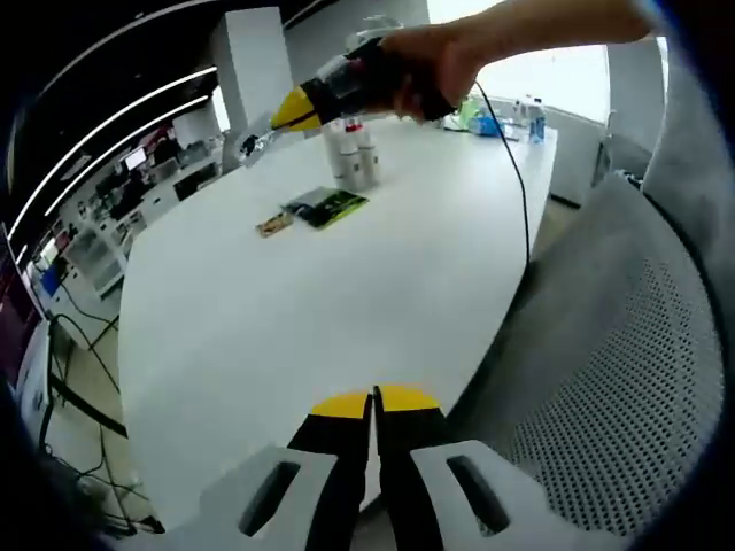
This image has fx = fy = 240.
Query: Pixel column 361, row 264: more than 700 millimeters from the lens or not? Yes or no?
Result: no
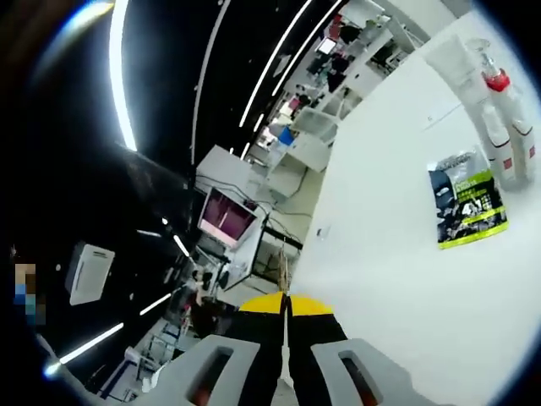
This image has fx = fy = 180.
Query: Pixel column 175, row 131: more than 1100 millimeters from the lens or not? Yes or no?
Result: yes
